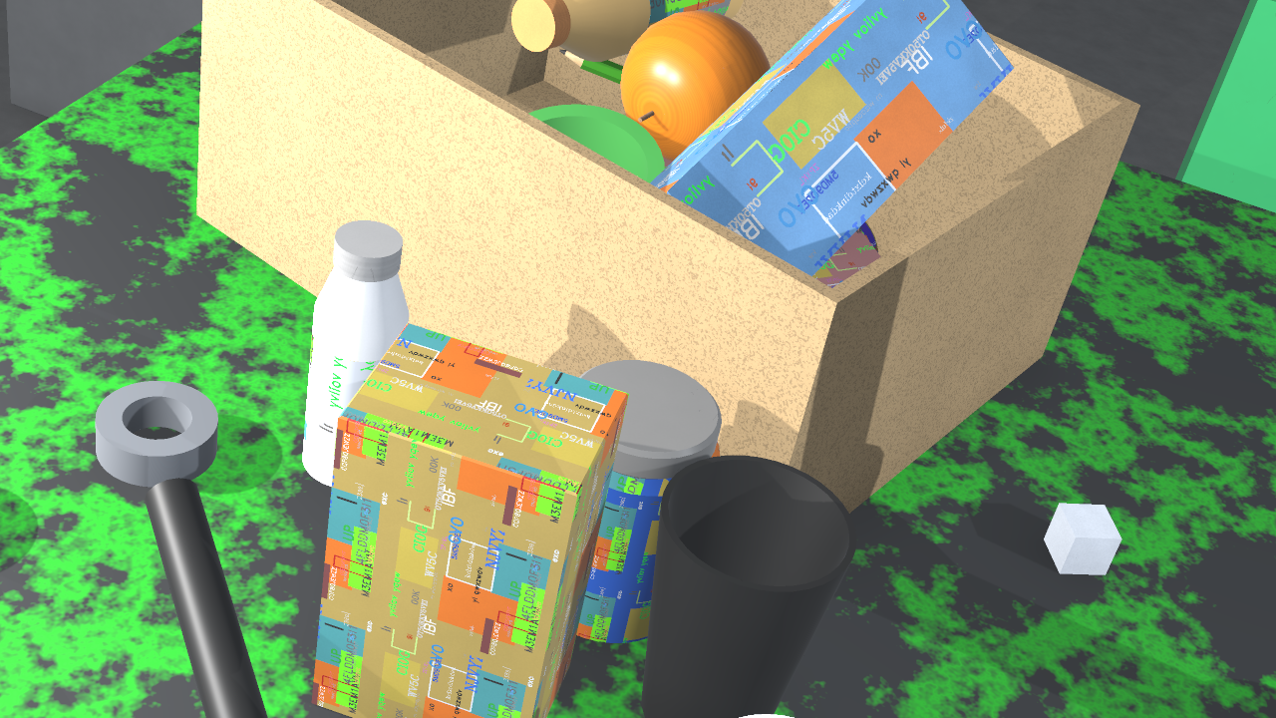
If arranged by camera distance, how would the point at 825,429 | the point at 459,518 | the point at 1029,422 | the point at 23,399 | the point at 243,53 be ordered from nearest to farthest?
the point at 459,518 → the point at 825,429 → the point at 23,399 → the point at 243,53 → the point at 1029,422

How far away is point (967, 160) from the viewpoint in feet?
3.281

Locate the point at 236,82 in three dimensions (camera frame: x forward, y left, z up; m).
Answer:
(0.921, 0.213, 0.147)

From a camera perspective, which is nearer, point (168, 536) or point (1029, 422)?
point (168, 536)

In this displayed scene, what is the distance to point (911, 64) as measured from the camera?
0.822 meters

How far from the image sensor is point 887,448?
878 mm

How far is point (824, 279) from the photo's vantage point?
91.2cm

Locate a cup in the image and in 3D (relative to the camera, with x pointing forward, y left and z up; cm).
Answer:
(727,619), at (67.5, -3.5, -10.1)

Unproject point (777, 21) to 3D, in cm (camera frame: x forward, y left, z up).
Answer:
(104.7, -8.4, 20.4)

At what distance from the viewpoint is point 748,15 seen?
1.059m

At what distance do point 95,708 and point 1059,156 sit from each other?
0.519 metres

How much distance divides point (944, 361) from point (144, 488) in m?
0.397

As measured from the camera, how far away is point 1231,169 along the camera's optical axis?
2419 millimetres

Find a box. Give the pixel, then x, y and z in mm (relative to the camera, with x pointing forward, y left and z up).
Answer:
[461,533], at (645, 66, -65)

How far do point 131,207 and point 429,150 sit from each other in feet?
0.768

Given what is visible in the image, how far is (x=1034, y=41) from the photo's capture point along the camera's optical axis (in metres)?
3.456

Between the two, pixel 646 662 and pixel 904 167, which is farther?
pixel 904 167

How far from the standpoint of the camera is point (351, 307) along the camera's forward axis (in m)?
0.773

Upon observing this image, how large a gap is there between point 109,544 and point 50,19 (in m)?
1.911
